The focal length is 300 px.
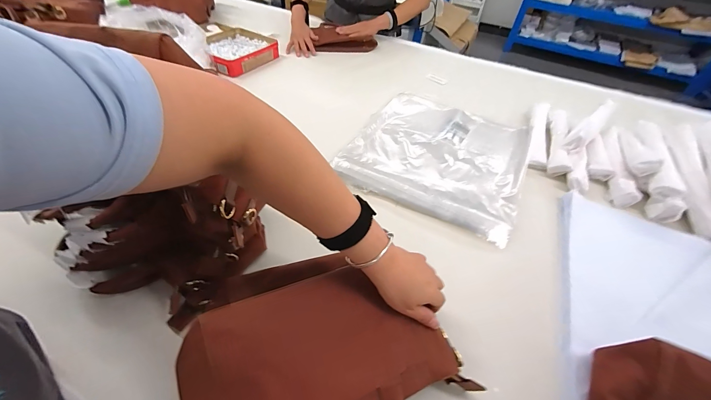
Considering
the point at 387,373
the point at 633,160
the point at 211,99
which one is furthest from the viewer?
the point at 633,160

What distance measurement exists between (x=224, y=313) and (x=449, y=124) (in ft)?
2.496

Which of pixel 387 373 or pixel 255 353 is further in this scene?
pixel 387 373

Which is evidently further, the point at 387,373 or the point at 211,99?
the point at 387,373

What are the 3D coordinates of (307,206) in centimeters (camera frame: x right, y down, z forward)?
(-4.8, 0.7, 30.6)

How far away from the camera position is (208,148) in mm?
243

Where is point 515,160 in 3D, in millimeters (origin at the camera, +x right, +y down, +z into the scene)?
(403, -101, 764)

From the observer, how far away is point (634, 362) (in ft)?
1.226

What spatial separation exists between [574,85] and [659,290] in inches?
36.40

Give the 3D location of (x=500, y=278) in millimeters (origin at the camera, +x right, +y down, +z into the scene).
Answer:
(256, 138, 537)

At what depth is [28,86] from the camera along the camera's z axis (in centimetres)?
14.4

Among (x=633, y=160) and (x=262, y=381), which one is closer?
(x=262, y=381)

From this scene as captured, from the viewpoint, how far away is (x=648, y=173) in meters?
0.663

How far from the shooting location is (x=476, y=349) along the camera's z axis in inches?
18.39

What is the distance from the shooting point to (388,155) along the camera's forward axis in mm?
742

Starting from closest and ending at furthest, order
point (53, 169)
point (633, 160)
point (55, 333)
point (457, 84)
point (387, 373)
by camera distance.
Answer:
1. point (53, 169)
2. point (387, 373)
3. point (55, 333)
4. point (633, 160)
5. point (457, 84)

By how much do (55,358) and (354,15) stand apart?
1490 mm

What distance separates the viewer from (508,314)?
0.494 metres

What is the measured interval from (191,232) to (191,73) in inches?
11.04

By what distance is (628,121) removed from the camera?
83.7cm

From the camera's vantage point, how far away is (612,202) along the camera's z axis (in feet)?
2.262

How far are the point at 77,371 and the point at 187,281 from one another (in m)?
0.163

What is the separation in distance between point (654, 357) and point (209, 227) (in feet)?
1.903
